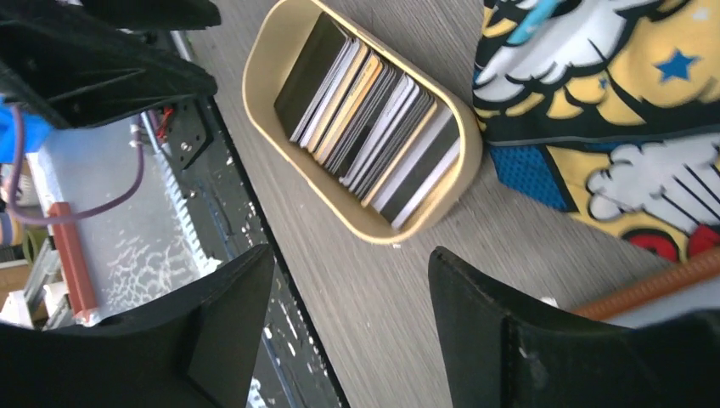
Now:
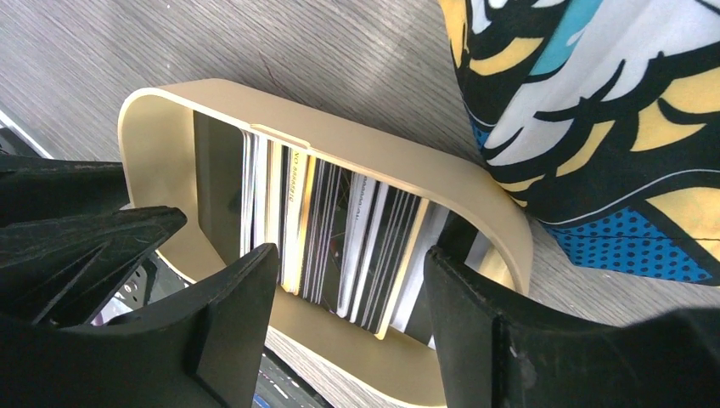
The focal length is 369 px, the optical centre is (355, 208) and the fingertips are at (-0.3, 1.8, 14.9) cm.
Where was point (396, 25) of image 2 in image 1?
[458, 20]
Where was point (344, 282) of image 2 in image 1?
[359, 160]
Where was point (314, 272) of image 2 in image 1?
[341, 149]
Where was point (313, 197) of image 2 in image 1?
[366, 96]
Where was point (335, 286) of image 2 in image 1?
[350, 162]
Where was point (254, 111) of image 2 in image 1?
[359, 28]
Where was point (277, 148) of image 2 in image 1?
[360, 58]
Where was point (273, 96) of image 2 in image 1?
[370, 33]
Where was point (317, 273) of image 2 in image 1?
[343, 150]
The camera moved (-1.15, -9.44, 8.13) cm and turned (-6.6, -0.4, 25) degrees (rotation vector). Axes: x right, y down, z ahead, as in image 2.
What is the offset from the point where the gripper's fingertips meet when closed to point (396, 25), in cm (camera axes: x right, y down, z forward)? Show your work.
In image 1: (458, 20)
Lens distortion: small
Without the rotation = (458, 20) rotated by (6.6, 0.4, -25) degrees = (363, -66)
Shift in y = -66 - 25 = -91 px
Pixels from centre = -66 - 208 = -274 px
Depth = (focal length * move down - pixels from centre * move ahead) / shift = (369 * (-9.44) - (-274) * 8.13) / (-91) = (-3483.36 - (-2227.62)) / (-91) = -1255.74 / (-91) = 13.8 cm
Right of the camera = (x - centre x) * depth / focal length = (396 - 355) * 13.8 / 369 = 1.5 cm
Down from the camera = (y - centre y) * depth / focal length = (25 - 208) * 13.8 / 369 = -6.8 cm
From the fingertips = (right, down, depth) - fingertips = (1.5, -6.8, 13.8) - (-0.3, 1.8, 14.9) = (1.8, -8.6, -1.1) cm
Between the fingers? no
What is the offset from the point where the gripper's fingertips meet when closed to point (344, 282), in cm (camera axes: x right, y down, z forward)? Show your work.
In image 1: (359, 160)
Lens distortion: small
Without the rotation = (359, 160) rotated by (6.6, 0.4, -25) degrees = (331, 120)
Shift in y = 120 - 282 = -162 px
Pixels from centre = 120 - 208 = -88 px
Depth = (focal length * move down - pixels from centre * move ahead) / shift = (369 * (-9.44) - (-88) * 8.13) / (-162) = (-3483.36 - (-715.44)) / (-162) = -2767.92 / (-162) = 17.1 cm
Right of the camera = (x - centre x) * depth / focal length = (344 - 355) * 17.1 / 369 = -0.5 cm
Down from the camera = (y - centre y) * depth / focal length = (282 - 208) * 17.1 / 369 = 3.4 cm
From the fingertips = (right, down, depth) - fingertips = (-0.5, 3.4, 17.1) - (-0.3, 1.8, 14.9) = (-0.2, 1.6, 2.2) cm
Between the fingers? no
